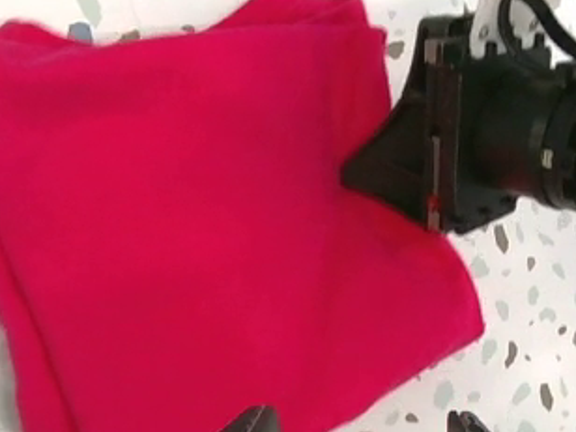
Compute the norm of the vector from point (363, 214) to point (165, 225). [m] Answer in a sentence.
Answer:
My estimate is 0.12 m.
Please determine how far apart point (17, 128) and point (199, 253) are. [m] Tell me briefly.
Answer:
Best guess: 0.09 m.
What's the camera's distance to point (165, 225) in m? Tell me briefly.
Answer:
About 0.36 m.
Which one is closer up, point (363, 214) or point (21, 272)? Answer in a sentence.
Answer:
That would be point (21, 272).
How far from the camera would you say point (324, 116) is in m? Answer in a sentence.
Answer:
I'd estimate 0.42 m.
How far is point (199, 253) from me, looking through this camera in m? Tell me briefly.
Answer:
0.36 m or so.
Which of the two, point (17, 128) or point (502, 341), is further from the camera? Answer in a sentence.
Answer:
It would be point (502, 341).
